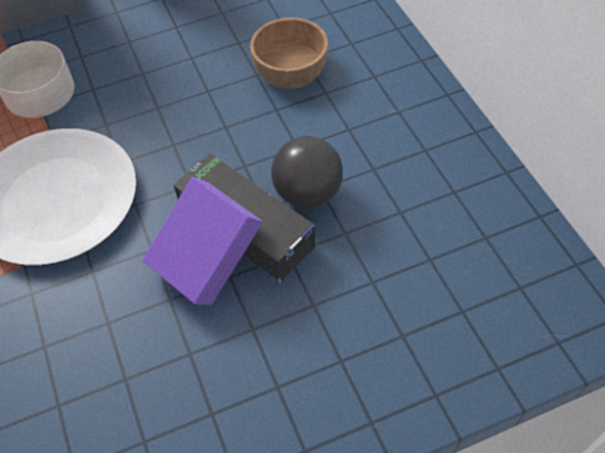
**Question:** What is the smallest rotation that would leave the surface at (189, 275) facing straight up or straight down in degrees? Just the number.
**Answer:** 32

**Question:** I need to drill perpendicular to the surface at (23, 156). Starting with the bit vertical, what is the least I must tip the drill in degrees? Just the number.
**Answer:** 22

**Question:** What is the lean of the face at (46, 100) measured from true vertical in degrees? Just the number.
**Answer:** 1

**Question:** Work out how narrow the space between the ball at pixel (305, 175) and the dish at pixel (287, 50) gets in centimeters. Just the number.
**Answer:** 8.6

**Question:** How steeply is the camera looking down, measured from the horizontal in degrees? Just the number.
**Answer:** 56

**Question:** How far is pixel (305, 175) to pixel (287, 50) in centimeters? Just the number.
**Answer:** 19.2

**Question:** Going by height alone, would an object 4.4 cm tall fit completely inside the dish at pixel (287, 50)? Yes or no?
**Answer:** No.

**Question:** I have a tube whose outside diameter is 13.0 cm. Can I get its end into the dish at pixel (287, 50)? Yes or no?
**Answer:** No.

